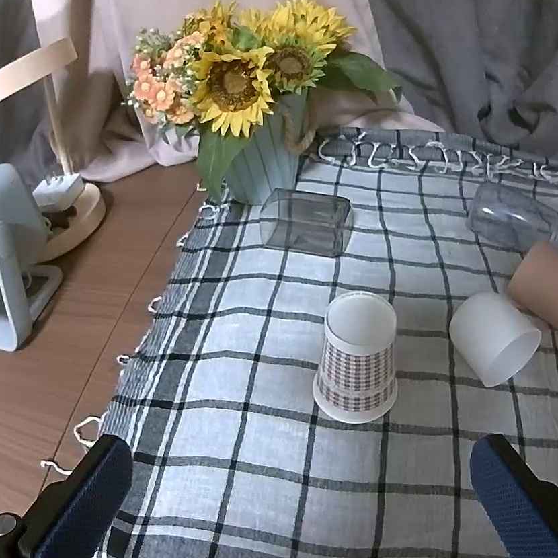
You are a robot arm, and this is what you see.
Input: If the checked paper cup at 356,387 and the frosted white cup at 491,333 got mixed up and traded places, where would the frosted white cup at 491,333 sit relative to the checked paper cup at 356,387 afterward, right or left?
Output: left
Input: If this photo were printed on clear film and viewed from the front, would the tan cup at 546,284 be on the right or left of the checked paper cup at 356,387?
Output: right
Input: If only the left half of the picture were kept, would the frosted white cup at 491,333 be cropped out?
Output: yes
